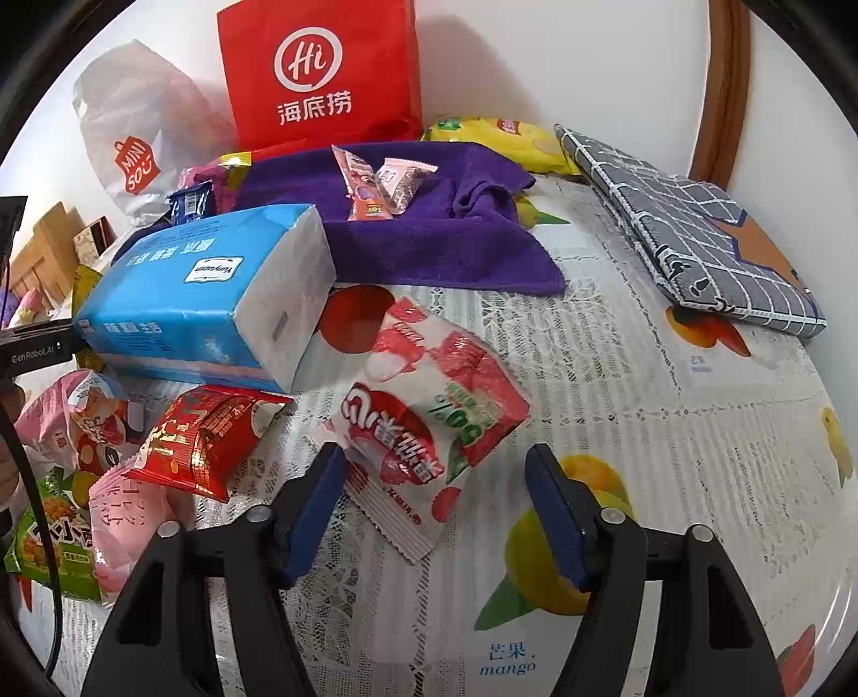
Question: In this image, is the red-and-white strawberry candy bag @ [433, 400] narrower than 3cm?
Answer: No.

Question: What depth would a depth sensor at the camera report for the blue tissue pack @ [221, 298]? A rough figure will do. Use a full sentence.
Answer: The distance from the camera to the blue tissue pack @ [221, 298] comes out to 10cm.

